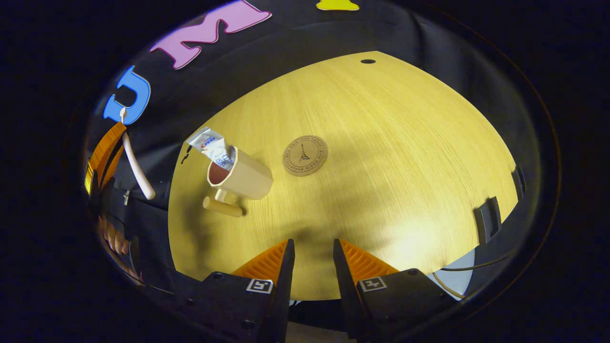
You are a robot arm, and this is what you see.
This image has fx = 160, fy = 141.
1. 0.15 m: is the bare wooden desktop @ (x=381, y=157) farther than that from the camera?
yes
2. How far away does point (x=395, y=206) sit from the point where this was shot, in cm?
19.8
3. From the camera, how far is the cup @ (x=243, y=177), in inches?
9.4
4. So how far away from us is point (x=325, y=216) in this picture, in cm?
23.7
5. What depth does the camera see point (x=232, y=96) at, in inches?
21.1
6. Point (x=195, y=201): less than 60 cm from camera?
yes
